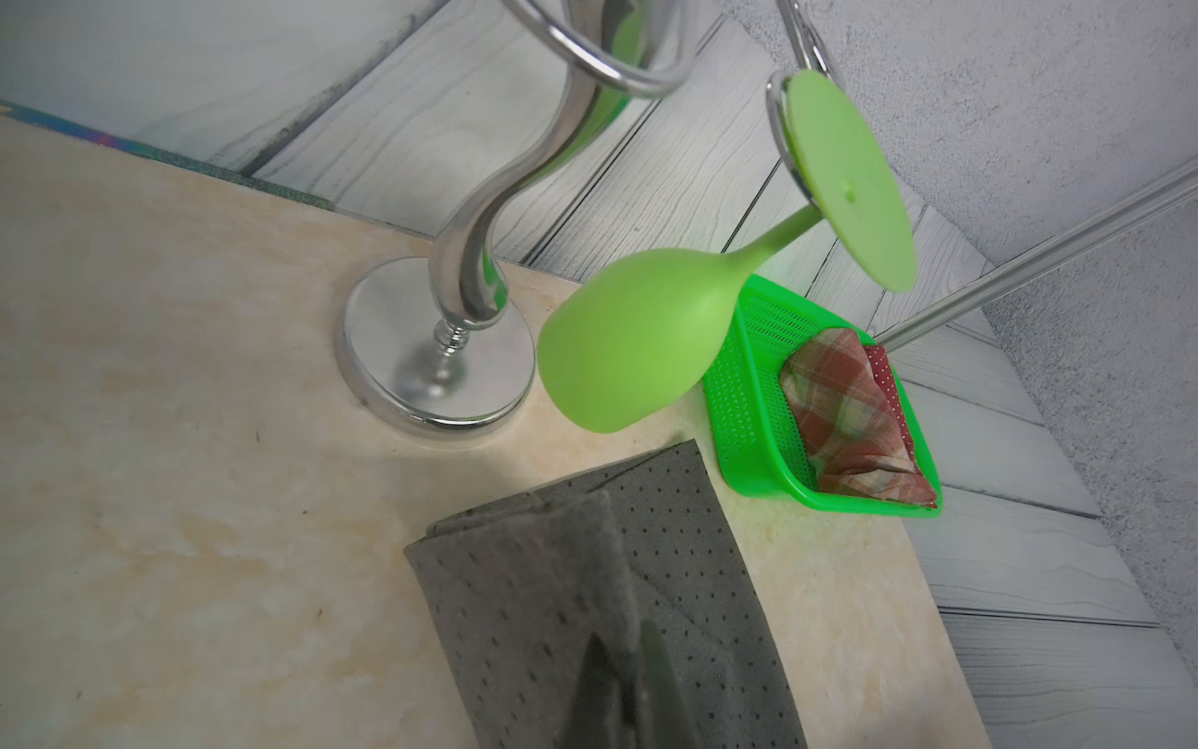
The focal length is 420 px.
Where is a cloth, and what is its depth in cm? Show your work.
Pixel: (858, 454)
Endpoints: (819, 333), (881, 499)
Apparent span = √((881 − 819)² + (499 − 333)²) = 177 px
Real span ≈ 21.2 cm
Depth = focal length × real span ÷ apparent span = 420 × 21.2 ÷ 177 = 50.3 cm
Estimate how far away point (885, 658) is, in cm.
51.5
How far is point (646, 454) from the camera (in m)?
0.42
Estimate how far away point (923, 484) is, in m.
0.49
